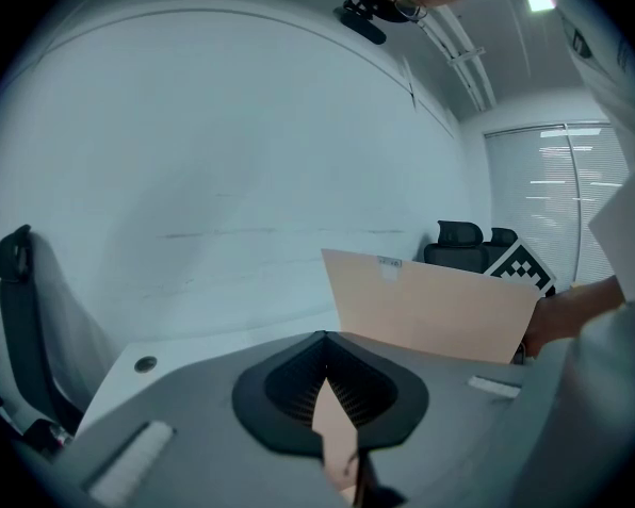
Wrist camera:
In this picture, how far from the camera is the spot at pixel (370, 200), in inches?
around 27.1 inches
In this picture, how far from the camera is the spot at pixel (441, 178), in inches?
around 41.2 inches
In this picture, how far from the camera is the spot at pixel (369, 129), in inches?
around 25.6 inches
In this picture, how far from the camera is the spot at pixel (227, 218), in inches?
around 17.5 inches
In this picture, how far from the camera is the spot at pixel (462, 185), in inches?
around 53.1 inches
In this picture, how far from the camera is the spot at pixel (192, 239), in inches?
around 15.8 inches
